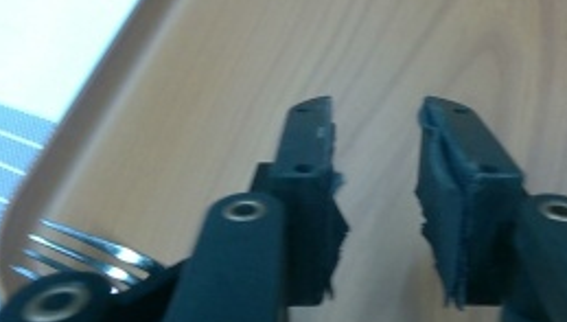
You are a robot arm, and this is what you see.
(1) What distance separates the fork located at (128, 255) from the camera (centimeters)? Answer in a sentence.
Solution: The range from the camera to the fork located at (128, 255) is 16.3 cm.
(2) Is the spot at (189, 178) at less than 30 cm from the camera? Yes or no?
Solution: yes
(3) What depth would a depth sensor at the camera report for the spot at (130, 281) (centimeters)? Answer in a sentence.
Solution: The z-distance from the camera to the spot at (130, 281) is 15.6 cm.
(4) Can you tell how far the spot at (204, 20) is from the camera (centimeters)? Answer in a sentence.
Solution: Seen from the camera, the spot at (204, 20) lies at a depth of 20.0 cm.
(5) What's the straight distance from the spot at (64, 66) over to the fork located at (128, 255) (centimeters)? Answer in a sentence.
Solution: Going straight from the spot at (64, 66) to the fork located at (128, 255) covers 11.1 cm.
(6) how far is it the spot at (106, 104) to the spot at (130, 281)
Give it in centimeters. Answer in a sentence.
Solution: From the spot at (106, 104) to the spot at (130, 281) it is 7.6 cm.
